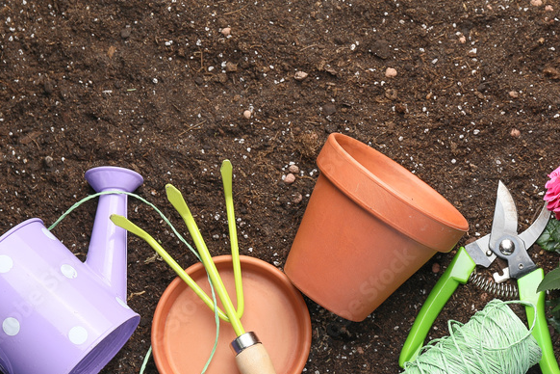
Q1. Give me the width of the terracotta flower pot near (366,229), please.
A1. Around 13.8 cm, I'd say.

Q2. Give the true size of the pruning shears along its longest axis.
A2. Approximately 19.8 cm.

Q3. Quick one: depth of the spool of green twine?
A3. Somewhere near 72.3 cm.

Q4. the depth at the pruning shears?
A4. Its depth is about 77.7 cm.

